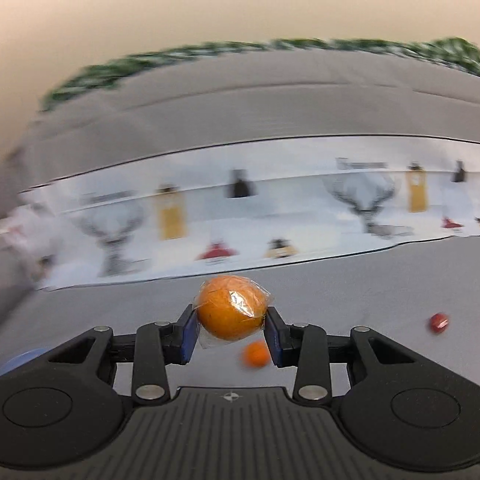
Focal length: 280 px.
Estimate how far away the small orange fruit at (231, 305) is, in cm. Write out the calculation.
True size ≈ 3.2 cm
Edges: (222, 339), (239, 276)
Size in pixels = √((239 - 222)² + (339 - 276)²) = 65 px
Distance = focal length · true size / size in pixels = 280 · 3.2 / 65 = 13.8 cm
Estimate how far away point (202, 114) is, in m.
0.563
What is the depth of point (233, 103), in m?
0.553
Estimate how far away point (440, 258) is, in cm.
46.6
